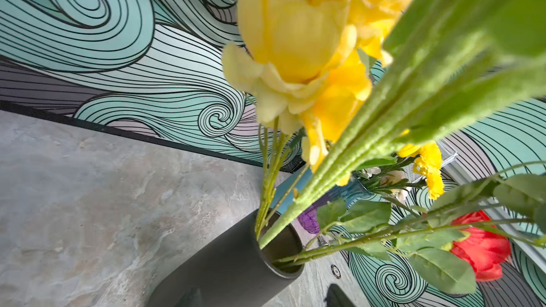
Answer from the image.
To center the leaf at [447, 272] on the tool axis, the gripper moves 0.168 m to the right and 0.073 m down.
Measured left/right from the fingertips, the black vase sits 0.026 m to the left.
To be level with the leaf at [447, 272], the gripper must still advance 0.069 m.
